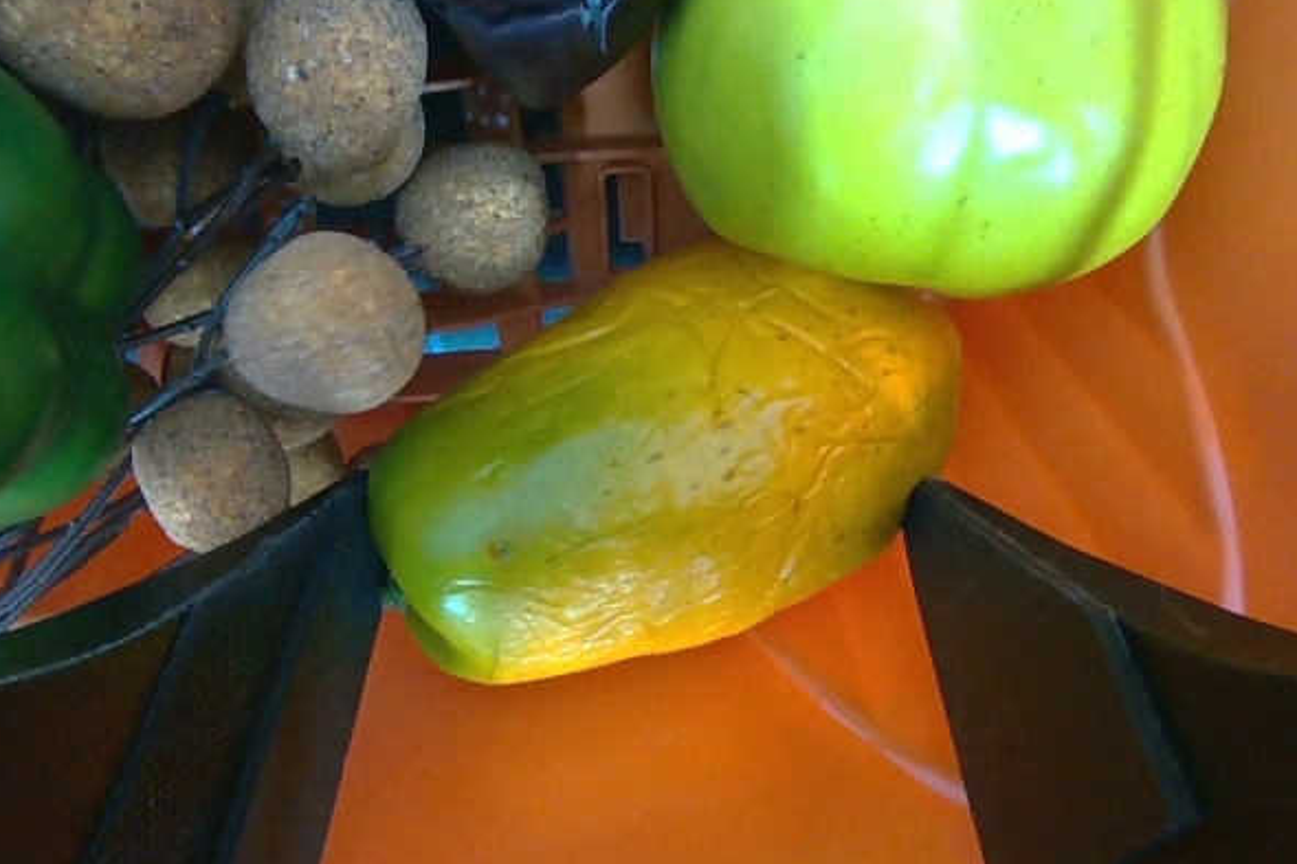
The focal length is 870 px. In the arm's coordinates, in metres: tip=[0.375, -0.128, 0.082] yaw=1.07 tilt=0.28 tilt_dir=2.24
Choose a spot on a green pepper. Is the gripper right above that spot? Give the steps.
Green pepper: at (49, 227)
Spot straight below the gripper: (650, 486)
Gap right in the picture ~ -0.068 m
Gap up in the picture ~ 0.061 m
Picture right, in the arm's axes = (cos(yaw), sin(yaw)) = (cos(1.07), sin(1.07)) = (0.480, 0.877)
Picture up, in the arm's axes = (-sin(yaw), cos(yaw)) = (-0.877, 0.480)
Move = gap right * picture right + gap up * picture up = -0.068 * (0.480, 0.877) + 0.061 * (-0.877, 0.480) = (-0.086, -0.030) m
Goal = tip + move = (0.375, -0.128) + (-0.086, -0.030) = (0.289, -0.158) m
Length of the move = sqrt((-0.086)**2 + (-0.030)**2) = 0.091 m
Lined up (within 0.02 m)? 0.091 >= 0.02, so no
